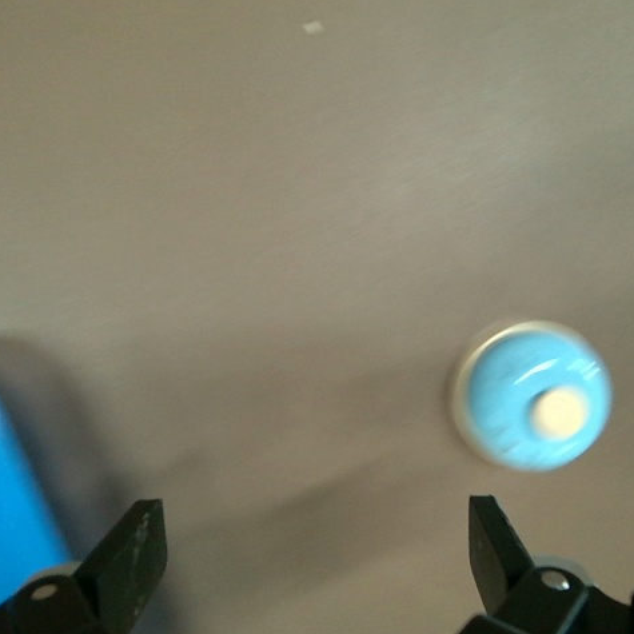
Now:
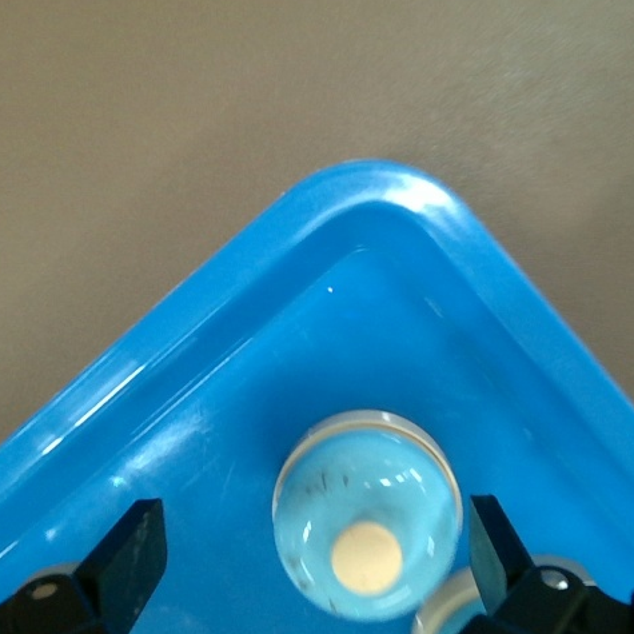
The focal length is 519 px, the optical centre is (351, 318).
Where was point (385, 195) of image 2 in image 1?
out of view
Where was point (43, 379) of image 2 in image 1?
out of view
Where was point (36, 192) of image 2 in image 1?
out of view
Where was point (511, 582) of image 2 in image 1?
on the gripper
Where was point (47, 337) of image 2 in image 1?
out of view
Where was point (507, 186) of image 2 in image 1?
[87, 391]
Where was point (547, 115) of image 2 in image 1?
[134, 350]
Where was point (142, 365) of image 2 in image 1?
out of view
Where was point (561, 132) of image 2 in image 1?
[140, 366]
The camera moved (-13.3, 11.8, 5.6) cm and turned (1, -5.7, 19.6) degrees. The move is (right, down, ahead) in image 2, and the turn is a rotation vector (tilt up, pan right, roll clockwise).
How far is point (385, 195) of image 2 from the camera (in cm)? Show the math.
In image 1: out of view, so can't triangulate
Depth by eye ≈ 15.4 cm
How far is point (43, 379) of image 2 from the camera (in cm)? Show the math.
In image 1: out of view, so can't triangulate
Depth by eye ≈ 19.1 cm
